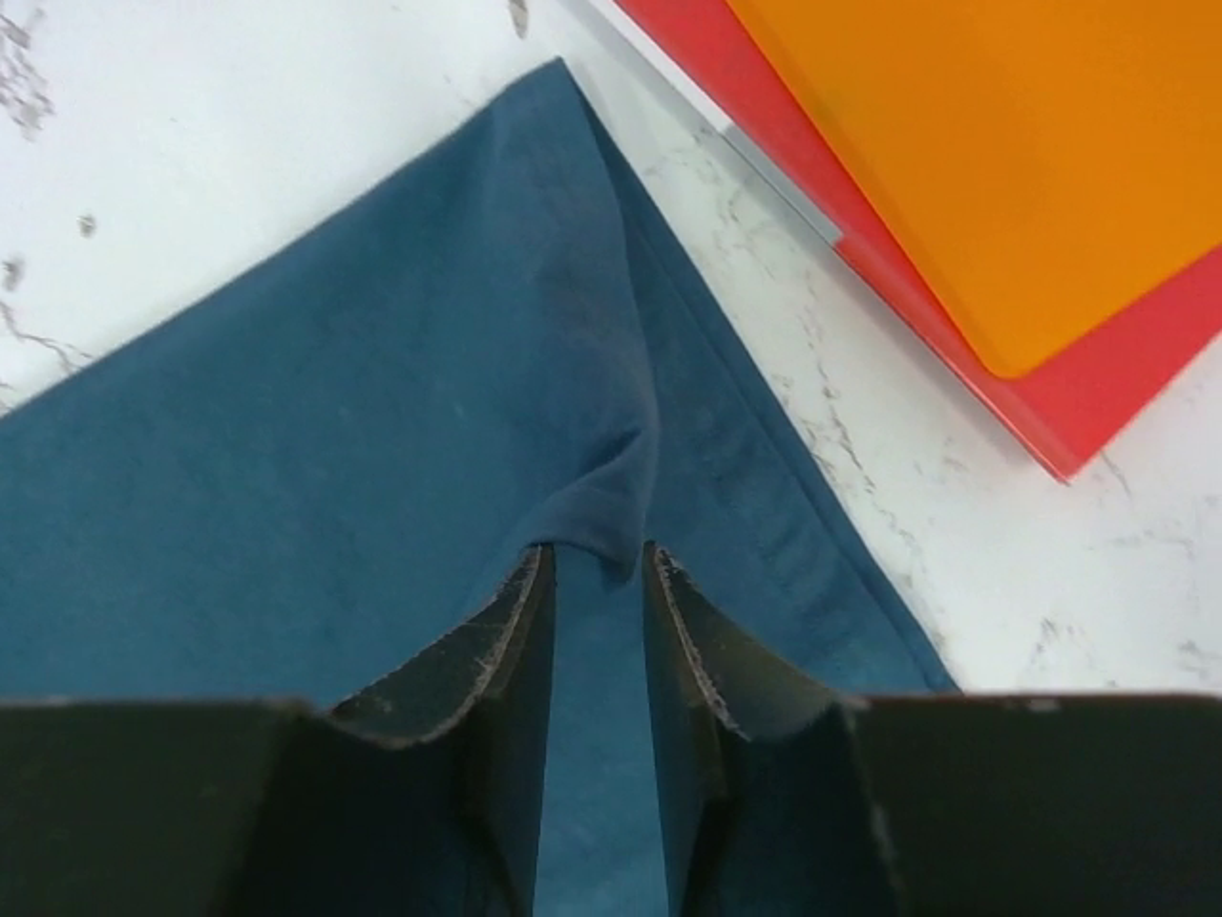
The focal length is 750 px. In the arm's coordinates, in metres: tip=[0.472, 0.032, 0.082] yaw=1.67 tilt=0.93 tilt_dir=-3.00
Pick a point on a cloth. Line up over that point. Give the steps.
Cloth: at (489, 363)
Going straight down, the gripper lands at: (611, 549)
Gap right in the image ~ -0.033 m
Gap up in the image ~ 0.052 m
Image right, in the arm's axes = (cos(yaw), sin(yaw)) = (cos(1.67), sin(1.67)) = (-0.099, 0.995)
Image up, in the arm's axes = (-sin(yaw), cos(yaw)) = (-0.995, -0.099)
Move = gap right * image right + gap up * image up = -0.033 * (-0.099, 0.995) + 0.052 * (-0.995, -0.099) = (-0.048, -0.038) m
New position = tip + move = (0.472, 0.032) + (-0.048, -0.038) = (0.424, -0.006) m
Distance to move = sqrt((-0.048)**2 + (-0.038)**2) = 0.061 m
Already lined up (within 0.02 m)? 0.061 >= 0.02, so no
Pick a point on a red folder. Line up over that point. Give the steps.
Red folder: at (1079, 400)
Going straight down, the gripper lands at: (611, 549)
Gap right in the image ~ 0.122 m
Gap up in the image ~ 0.039 m
Image right, in the arm's axes = (cos(yaw), sin(yaw)) = (cos(1.67), sin(1.67)) = (-0.099, 0.995)
Image up, in the arm's axes = (-sin(yaw), cos(yaw)) = (-0.995, -0.099)
Move = gap right * image right + gap up * image up = 0.122 * (-0.099, 0.995) + 0.039 * (-0.995, -0.099) = (-0.051, 0.118) m
New position = tip + move = (0.472, 0.032) + (-0.051, 0.118) = (0.421, 0.150) m
Distance to move = sqrt((-0.051)**2 + 0.118**2) = 0.129 m
Already lined up (within 0.02 m)? 0.129 >= 0.02, so no
